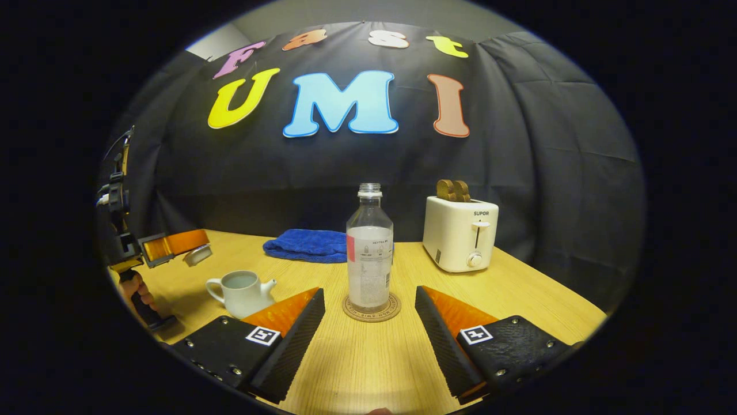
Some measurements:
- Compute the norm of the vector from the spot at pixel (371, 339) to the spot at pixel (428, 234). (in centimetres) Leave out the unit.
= 34.1
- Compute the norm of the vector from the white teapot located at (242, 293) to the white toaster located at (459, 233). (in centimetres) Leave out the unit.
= 37.5
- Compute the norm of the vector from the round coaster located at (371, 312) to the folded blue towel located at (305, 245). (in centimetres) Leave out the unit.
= 27.6
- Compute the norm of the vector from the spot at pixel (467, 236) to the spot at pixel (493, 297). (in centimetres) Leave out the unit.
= 14.5
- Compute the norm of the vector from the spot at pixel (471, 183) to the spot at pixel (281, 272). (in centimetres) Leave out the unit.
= 64.0
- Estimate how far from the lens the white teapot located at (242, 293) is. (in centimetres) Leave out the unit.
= 16.9
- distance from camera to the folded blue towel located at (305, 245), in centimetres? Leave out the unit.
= 43.8
